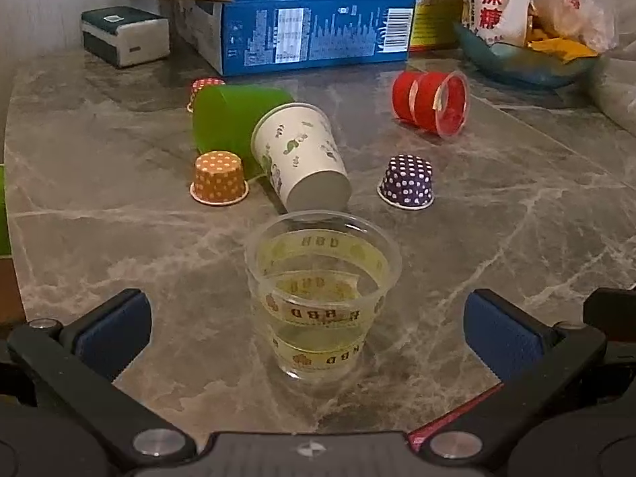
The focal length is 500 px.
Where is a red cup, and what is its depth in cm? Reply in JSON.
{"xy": [439, 104], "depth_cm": 52.3}
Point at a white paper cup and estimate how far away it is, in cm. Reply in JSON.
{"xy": [293, 143], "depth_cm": 38.9}
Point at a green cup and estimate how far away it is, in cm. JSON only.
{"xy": [229, 113], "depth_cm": 42.3}
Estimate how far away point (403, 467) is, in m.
0.054
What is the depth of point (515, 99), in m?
0.684
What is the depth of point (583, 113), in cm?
66.9
